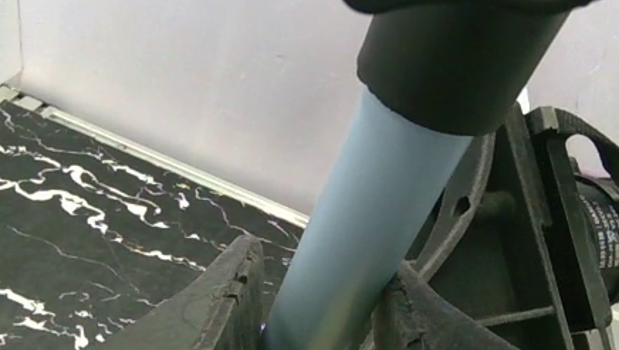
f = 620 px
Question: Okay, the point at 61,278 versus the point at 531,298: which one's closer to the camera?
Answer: the point at 531,298

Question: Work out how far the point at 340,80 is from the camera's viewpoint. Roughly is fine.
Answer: 0.61 m

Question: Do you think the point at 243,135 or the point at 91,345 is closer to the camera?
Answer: the point at 91,345

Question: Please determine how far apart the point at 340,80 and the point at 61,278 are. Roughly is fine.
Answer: 0.32 m

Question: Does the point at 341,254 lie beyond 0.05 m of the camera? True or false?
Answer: true

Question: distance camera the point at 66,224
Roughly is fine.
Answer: 0.57 m

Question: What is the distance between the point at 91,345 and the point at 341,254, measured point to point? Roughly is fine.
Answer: 0.05 m

